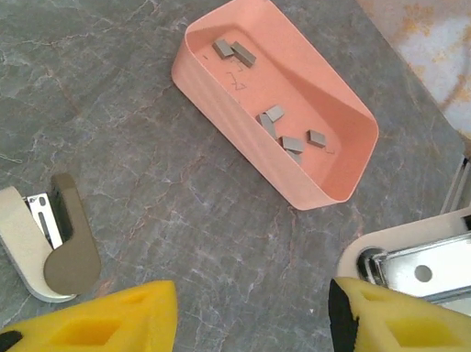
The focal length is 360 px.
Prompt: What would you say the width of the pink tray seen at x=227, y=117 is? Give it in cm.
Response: approx. 18.4 centimeters

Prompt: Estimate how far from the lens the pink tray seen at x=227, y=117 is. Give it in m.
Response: approx. 0.277 meters

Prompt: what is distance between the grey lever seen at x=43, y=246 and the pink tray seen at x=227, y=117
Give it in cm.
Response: approx. 15.2 centimeters

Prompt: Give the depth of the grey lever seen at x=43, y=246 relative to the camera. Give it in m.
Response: approx. 0.175 meters

